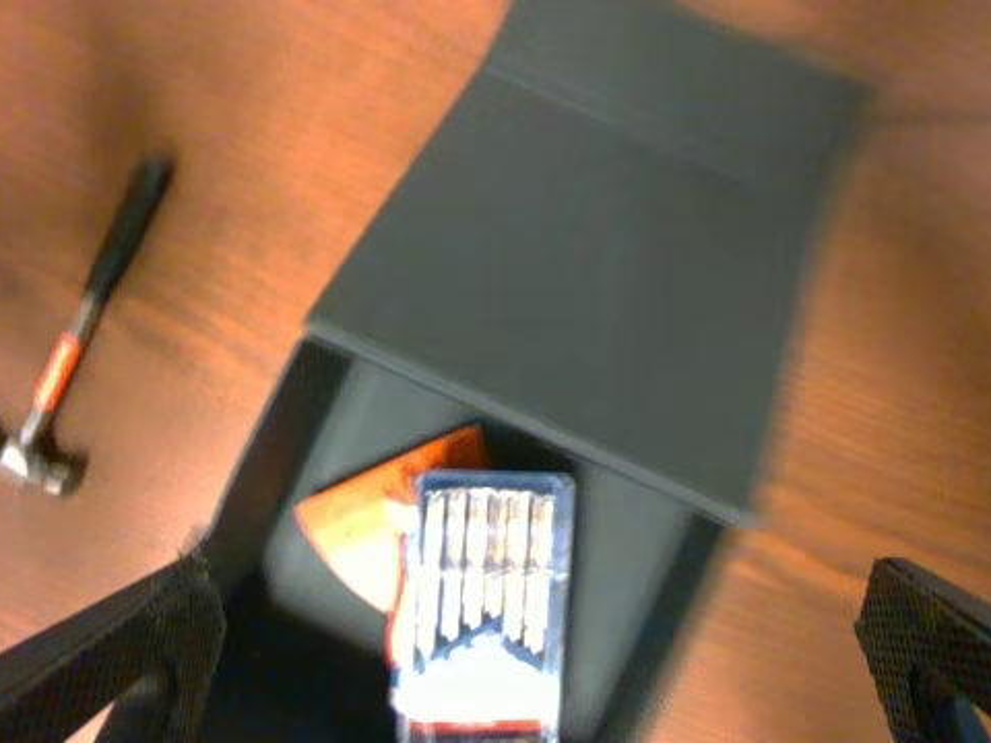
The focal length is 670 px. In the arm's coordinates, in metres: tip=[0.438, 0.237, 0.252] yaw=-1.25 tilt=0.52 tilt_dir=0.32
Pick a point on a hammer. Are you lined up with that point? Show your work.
Hammer: pixel (25, 455)
Spot straight below the gripper: (535, 484)
Offset right in the picture ~ -0.261 m
Offset up in the picture ~ 0.010 m
Picture right, in the arm's axes = (cos(yaw), sin(yaw)) = (cos(-1.25), sin(-1.25)) = (0.315, -0.949)
Picture up, in the arm's axes = (-sin(yaw), cos(yaw)) = (0.949, 0.315)
Move = offset right * picture right + offset up * picture up = -0.261 * (0.315, -0.949) + 0.010 * (0.949, 0.315) = (-0.073, 0.251) m
New position = tip + move = (0.438, 0.237) + (-0.073, 0.251) = (0.365, 0.488) m
Distance to move = sqrt((-0.073)**2 + 0.251**2) = 0.261 m
Lined up (within 0.02 m)? 0.261 >= 0.02, so no
